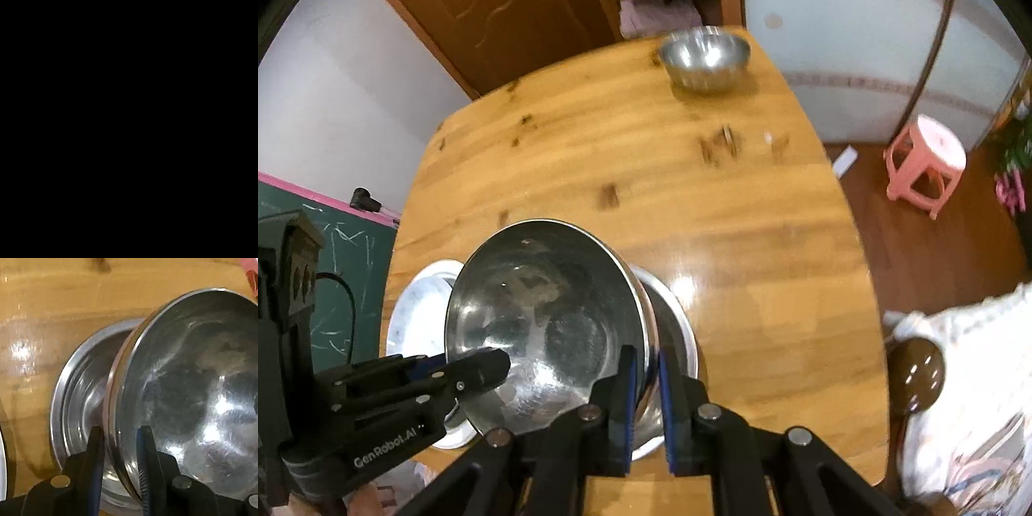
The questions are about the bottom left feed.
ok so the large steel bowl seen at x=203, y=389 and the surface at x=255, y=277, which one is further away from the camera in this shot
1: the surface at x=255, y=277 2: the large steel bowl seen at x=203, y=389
1
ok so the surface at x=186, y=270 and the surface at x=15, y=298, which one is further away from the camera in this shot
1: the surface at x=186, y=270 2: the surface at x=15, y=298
1
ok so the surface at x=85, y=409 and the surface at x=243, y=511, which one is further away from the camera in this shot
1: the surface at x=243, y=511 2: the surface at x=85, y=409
2
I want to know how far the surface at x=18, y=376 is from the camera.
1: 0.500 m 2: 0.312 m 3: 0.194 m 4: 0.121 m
3
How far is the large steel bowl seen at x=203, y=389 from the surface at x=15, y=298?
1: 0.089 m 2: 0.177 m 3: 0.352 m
2
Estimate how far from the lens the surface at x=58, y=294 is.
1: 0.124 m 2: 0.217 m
2
